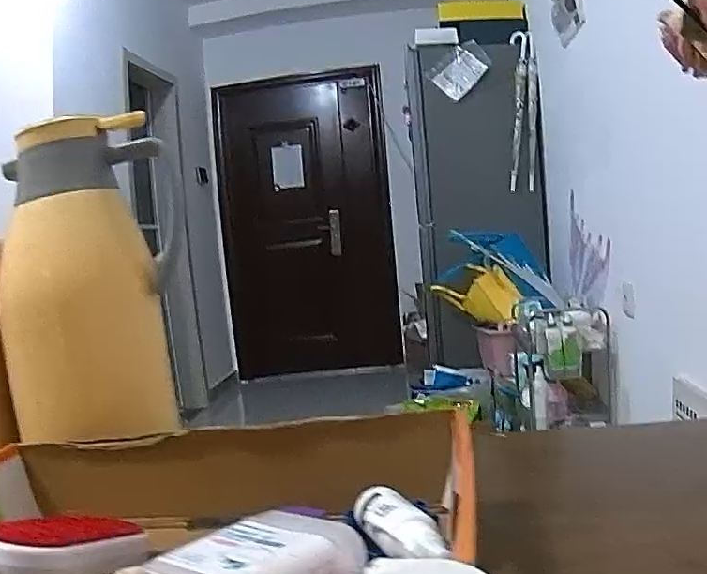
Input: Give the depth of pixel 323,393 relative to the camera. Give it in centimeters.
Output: about 424.8 cm
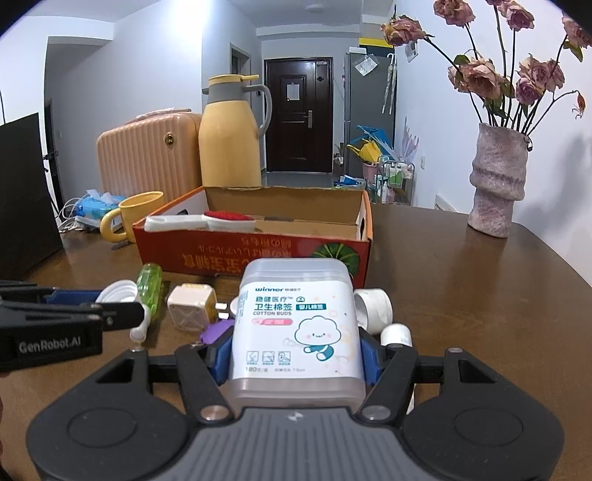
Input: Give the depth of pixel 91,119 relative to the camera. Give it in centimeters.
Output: about 245.2 cm
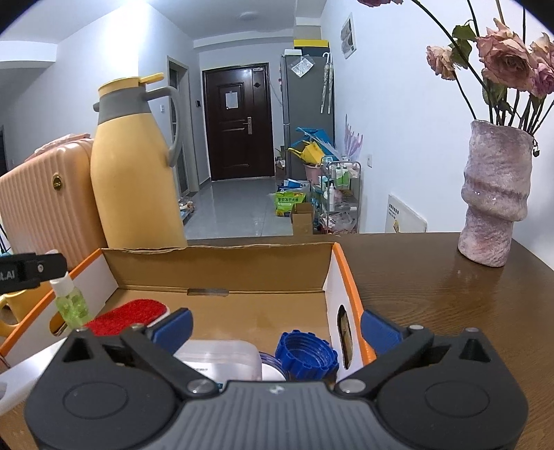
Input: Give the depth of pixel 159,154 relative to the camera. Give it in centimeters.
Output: about 33.2 cm
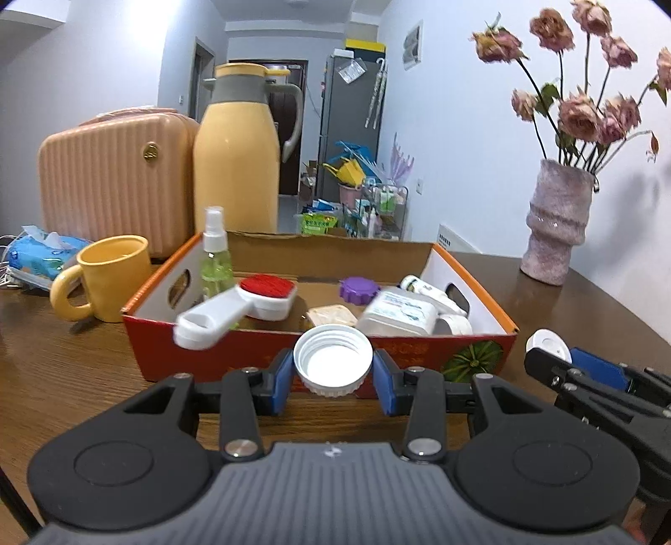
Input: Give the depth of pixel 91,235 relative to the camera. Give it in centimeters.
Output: about 40.1 cm
